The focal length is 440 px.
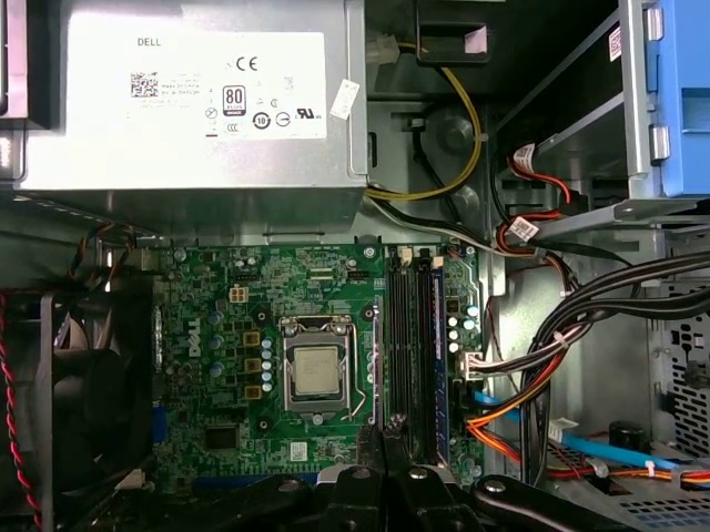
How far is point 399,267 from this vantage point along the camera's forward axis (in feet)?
1.01

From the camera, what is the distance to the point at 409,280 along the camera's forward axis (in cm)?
30.8

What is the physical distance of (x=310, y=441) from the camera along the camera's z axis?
30.4 centimetres

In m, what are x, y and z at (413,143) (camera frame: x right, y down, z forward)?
(0.043, -0.095, 0.327)

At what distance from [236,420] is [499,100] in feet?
0.97

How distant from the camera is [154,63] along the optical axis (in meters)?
0.17

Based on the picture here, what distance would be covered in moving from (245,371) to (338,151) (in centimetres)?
18.5

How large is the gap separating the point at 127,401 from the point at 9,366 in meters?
0.09

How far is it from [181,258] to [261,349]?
0.08 metres

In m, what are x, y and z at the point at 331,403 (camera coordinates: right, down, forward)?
(-0.016, 0.091, 0.301)

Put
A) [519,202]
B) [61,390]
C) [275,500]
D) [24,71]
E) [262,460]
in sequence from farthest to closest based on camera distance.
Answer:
[519,202] → [262,460] → [61,390] → [24,71] → [275,500]

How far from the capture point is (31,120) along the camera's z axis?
156 millimetres

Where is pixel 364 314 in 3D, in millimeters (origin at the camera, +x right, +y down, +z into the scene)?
(7, 31, 310)

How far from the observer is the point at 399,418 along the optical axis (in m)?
0.29

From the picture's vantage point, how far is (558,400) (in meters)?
0.33

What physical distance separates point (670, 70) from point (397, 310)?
0.20 meters

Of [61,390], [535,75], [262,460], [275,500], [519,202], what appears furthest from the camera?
[519,202]

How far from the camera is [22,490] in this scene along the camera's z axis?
6.27 inches

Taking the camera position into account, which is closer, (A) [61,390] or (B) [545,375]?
(A) [61,390]

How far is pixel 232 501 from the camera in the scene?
0.334ft

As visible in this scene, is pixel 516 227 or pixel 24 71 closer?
pixel 24 71

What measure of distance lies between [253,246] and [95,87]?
6.08 inches

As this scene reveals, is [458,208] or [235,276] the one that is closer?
[235,276]
